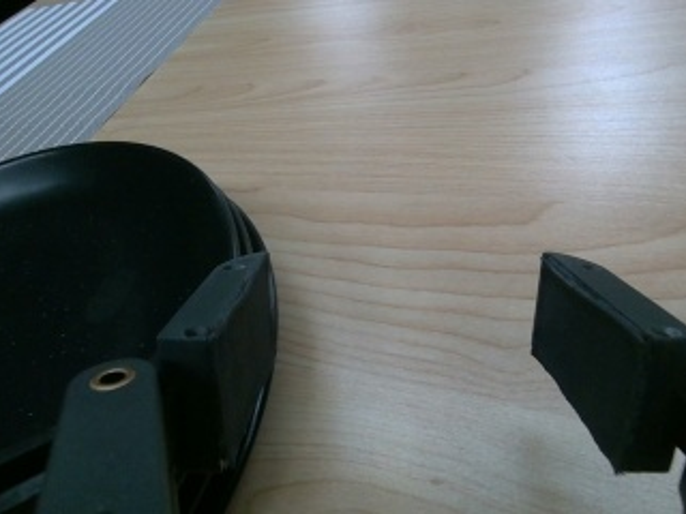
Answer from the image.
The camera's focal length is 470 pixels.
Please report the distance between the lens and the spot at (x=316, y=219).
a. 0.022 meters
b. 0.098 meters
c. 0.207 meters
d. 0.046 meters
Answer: c.
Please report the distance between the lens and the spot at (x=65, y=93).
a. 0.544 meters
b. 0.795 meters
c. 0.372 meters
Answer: c.
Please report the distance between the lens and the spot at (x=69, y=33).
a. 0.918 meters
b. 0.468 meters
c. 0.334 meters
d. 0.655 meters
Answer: b.
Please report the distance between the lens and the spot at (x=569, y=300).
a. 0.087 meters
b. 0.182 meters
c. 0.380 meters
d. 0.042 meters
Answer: a.
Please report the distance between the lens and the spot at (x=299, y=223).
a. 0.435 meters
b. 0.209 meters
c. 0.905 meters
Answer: b.
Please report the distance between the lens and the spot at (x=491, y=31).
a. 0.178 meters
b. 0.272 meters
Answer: b.
